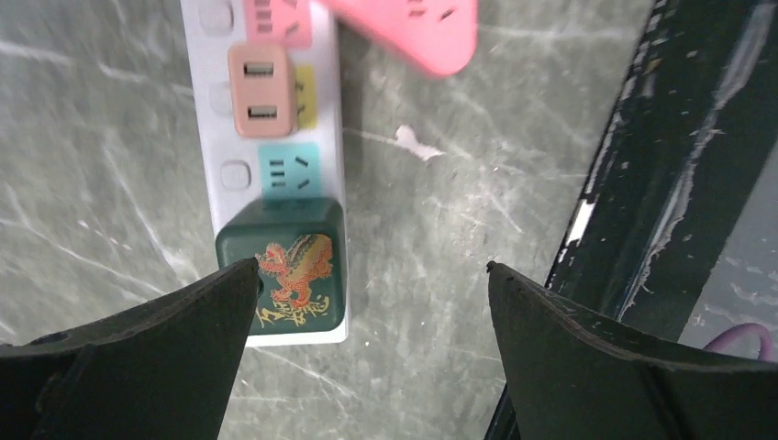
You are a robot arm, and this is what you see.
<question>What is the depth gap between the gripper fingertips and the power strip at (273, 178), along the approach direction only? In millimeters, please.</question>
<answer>83 millimeters.</answer>
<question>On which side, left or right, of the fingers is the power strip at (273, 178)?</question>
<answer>Left.</answer>
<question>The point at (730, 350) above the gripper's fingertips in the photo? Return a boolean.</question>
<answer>False.</answer>
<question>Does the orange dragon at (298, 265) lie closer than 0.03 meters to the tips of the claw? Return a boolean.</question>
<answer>False</answer>
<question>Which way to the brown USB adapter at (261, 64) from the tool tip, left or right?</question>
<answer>Left.</answer>
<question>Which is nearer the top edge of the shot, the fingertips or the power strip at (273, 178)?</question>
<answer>The power strip at (273, 178).</answer>
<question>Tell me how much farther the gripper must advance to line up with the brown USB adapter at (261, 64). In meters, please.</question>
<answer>0.081 meters.</answer>
